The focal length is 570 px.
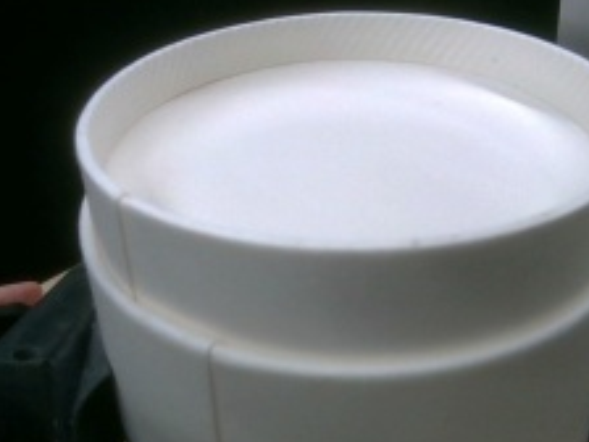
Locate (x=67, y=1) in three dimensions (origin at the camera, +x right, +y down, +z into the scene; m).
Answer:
(-0.243, -0.234, 0.615)

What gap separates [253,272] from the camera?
47 millimetres

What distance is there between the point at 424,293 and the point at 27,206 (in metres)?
0.697

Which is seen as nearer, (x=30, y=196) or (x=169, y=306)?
(x=169, y=306)

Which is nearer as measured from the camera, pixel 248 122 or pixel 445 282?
pixel 445 282

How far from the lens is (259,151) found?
2.88 inches

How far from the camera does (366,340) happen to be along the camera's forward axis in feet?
0.160

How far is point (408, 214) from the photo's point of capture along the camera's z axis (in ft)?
0.209

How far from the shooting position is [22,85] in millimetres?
615

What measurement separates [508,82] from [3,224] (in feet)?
2.230

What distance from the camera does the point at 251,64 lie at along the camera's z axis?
3.44 inches

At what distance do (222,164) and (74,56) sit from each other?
0.640m

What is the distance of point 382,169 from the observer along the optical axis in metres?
0.070

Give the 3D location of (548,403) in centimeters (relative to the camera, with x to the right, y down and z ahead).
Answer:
(2.6, 1.9, 5.7)

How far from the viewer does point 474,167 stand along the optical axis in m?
0.070

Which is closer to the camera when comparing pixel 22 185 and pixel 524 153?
pixel 524 153

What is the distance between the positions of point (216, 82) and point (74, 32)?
0.621m

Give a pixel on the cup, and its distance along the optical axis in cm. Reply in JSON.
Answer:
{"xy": [361, 311], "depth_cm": 4.7}
